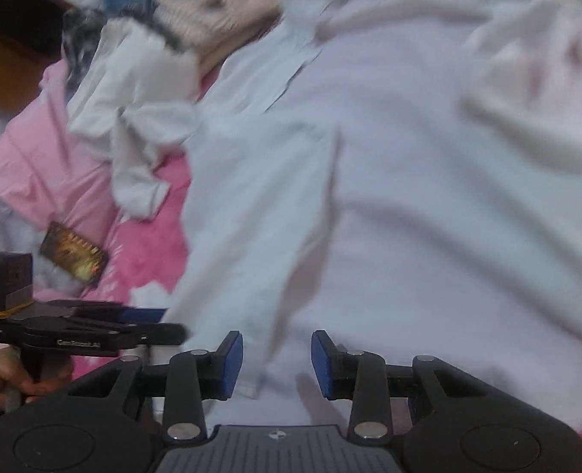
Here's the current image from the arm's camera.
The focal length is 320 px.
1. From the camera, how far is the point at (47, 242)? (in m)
0.498
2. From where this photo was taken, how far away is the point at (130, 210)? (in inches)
16.6
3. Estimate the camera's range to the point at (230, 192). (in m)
0.307
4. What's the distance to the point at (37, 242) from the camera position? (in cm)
49.6
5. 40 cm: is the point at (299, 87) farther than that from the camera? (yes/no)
No
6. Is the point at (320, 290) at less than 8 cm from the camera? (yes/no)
No
